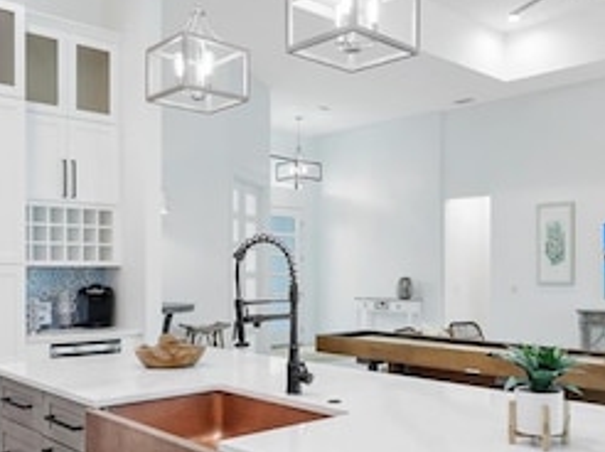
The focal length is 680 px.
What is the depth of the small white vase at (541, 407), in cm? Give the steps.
Opposite edges: (513, 414), (567, 414)
True size ≈ 12.6 cm
Size in the image = 567 − 513 = 54 px
Distance from the camera = focal length × true size ÷ size in the image = 680 × 12.6 ÷ 54 = 158.7 cm
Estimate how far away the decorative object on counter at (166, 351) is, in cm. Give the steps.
Opposite edges: (135, 351), (204, 351)
True size ≈ 28.3 cm
Size in the image = 204 − 135 = 69 px
Distance from the camera = focal length × true size ÷ size in the image = 680 × 28.3 ÷ 69 = 278.9 cm
